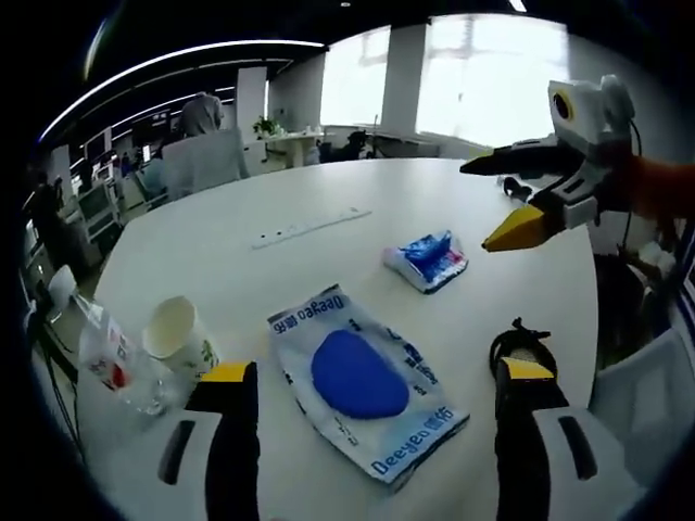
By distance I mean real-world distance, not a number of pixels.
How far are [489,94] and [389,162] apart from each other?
70.75 inches

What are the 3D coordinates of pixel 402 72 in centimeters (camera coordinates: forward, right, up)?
(219.2, 42.2, 255.9)

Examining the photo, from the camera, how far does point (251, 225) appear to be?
46.4 cm

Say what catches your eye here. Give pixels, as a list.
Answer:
- orange sleeve [664, 188]

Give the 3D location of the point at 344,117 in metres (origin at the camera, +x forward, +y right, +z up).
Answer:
(3.351, -0.438, 2.574)

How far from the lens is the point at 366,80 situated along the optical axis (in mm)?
2738

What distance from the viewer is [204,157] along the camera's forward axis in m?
0.82

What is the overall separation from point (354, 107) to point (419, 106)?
1.35 meters

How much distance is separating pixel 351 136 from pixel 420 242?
2430mm

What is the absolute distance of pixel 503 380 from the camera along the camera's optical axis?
0.273 feet

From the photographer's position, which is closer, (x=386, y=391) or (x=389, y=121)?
(x=386, y=391)

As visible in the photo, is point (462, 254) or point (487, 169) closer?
point (487, 169)

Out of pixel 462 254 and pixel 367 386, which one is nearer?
pixel 367 386

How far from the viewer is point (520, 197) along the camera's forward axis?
863mm

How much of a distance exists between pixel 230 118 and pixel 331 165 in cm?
537.1

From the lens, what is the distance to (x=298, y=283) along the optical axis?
32.4 centimetres

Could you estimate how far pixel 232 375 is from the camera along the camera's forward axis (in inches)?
3.08

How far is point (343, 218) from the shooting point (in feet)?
1.68
